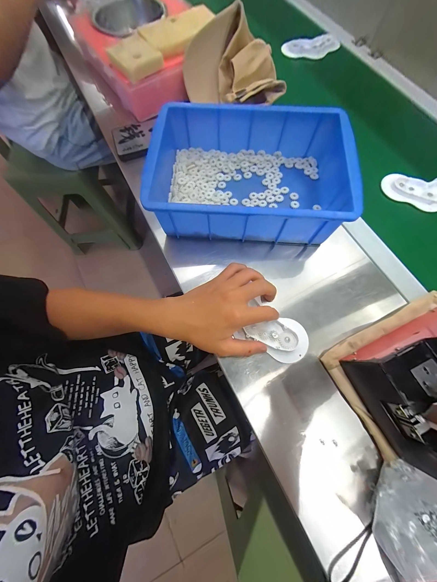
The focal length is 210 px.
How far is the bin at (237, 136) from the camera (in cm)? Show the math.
Opposite edges: (141, 175), (362, 182)
Actual span ≈ 36.0 cm
Span in pixels = sqrt((362 - 141)^2 + (182 - 175)^2) = 221 px
Depth = focal length * actual span / span in pixels = 210 * 36.0 / 221 = 34.2 cm
